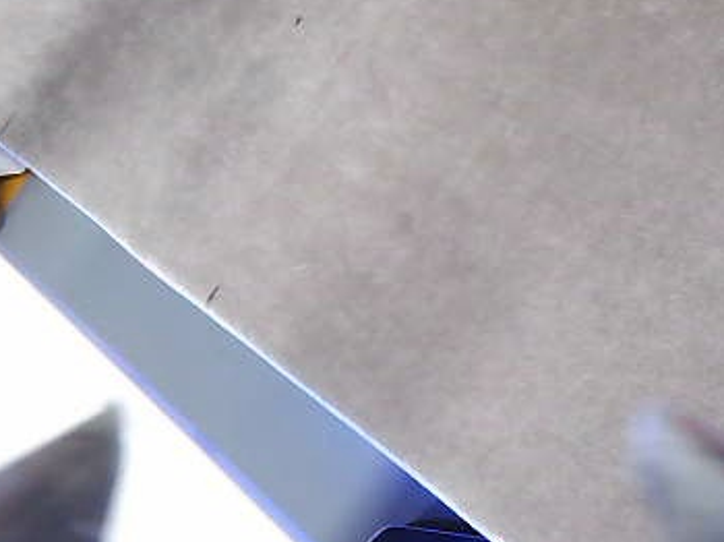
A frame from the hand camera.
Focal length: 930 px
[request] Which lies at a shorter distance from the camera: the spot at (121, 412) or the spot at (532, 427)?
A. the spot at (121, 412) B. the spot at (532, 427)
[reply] B.
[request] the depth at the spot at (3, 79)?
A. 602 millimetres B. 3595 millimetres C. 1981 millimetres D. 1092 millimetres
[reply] A.
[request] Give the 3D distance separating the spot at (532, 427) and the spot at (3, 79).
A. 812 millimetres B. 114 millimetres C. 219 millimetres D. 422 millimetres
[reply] D.
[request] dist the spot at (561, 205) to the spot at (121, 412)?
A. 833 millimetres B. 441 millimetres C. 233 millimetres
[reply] C.
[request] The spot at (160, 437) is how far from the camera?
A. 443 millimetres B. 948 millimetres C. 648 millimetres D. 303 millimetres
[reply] A.
